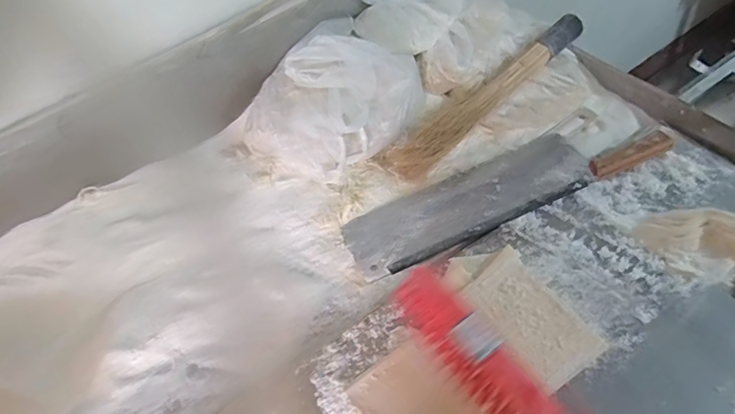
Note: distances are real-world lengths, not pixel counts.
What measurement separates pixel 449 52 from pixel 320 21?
21.0 centimetres

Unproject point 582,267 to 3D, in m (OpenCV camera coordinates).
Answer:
(0.261, 0.074, 0.598)

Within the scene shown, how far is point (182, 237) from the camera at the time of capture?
0.68 m

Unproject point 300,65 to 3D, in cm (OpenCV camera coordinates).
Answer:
(-9.2, -19.4, 67.3)

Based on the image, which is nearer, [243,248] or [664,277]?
[664,277]

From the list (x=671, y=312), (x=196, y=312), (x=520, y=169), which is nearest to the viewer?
(x=671, y=312)

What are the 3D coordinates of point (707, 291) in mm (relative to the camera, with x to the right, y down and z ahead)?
(393, 97, 568)

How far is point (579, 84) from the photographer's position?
0.78m

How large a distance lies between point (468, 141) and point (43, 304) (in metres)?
0.64

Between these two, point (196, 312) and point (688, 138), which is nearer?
point (196, 312)

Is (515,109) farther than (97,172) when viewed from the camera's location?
Yes

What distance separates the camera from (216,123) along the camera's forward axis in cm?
74.4

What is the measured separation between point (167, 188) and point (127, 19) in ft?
0.75

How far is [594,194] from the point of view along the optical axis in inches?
26.19

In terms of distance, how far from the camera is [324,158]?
27.69 inches

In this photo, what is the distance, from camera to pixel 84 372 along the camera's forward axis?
598 millimetres

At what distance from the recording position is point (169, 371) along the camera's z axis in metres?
0.59

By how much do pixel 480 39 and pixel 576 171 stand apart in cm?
26.4

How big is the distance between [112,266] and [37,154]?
0.17 metres

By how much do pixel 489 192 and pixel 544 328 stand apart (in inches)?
8.17

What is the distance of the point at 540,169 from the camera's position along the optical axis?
69.9 cm

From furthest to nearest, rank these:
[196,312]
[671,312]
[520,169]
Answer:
[520,169], [196,312], [671,312]

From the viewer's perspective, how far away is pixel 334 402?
0.52 metres
